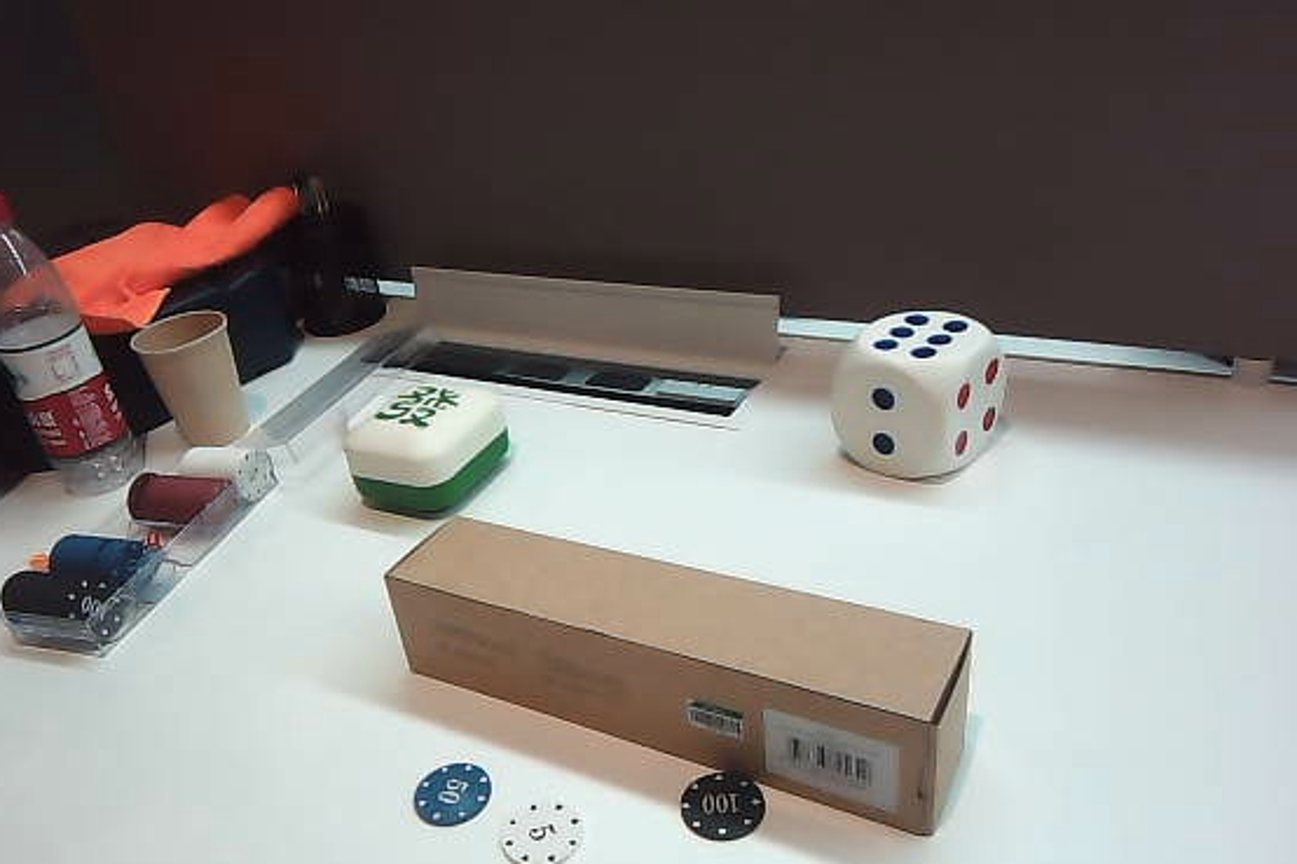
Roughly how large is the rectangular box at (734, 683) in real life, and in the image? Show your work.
Actual size ≈ 29.5 cm
Opposite edges: (391, 606), (964, 736)
Apparent size = √((964 − 391)² + (736 − 606)²) = 588 px
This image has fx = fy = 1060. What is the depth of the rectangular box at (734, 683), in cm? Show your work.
Depth = focal length × actual size ÷ apparent size = 1060 × 29.5 ÷ 588 = 53.2 cm
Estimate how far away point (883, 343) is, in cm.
66.7
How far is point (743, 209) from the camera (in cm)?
82.3
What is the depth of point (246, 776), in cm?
55.6
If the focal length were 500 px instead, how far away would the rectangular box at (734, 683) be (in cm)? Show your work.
Depth = focal length × actual size ÷ apparent size = 500 × 29.5 ÷ 588 = 25.1 cm
